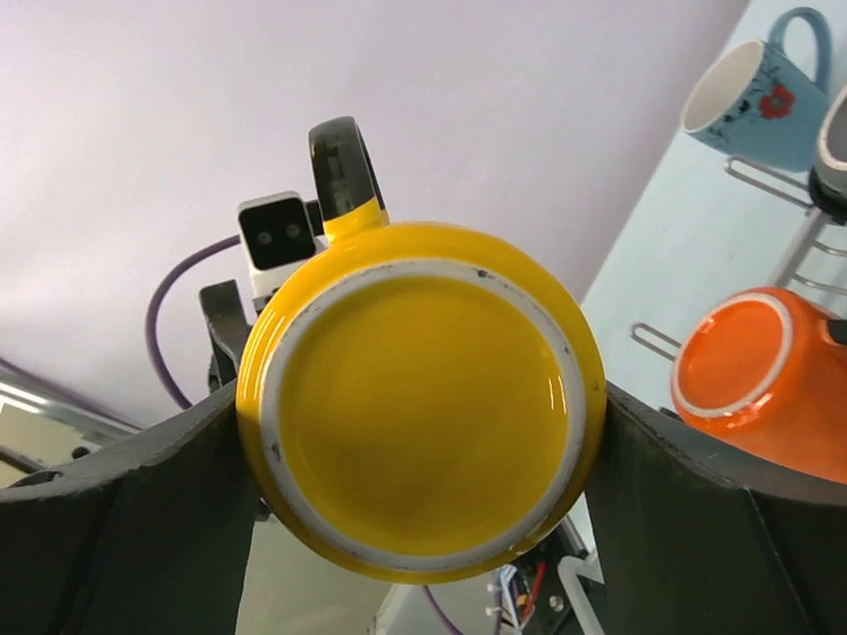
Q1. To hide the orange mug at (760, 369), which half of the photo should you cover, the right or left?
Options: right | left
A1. right

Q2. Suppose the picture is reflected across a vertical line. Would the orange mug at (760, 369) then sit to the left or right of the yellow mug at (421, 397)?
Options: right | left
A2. left

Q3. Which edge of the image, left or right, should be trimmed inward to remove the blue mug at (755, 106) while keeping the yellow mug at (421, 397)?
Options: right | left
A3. right

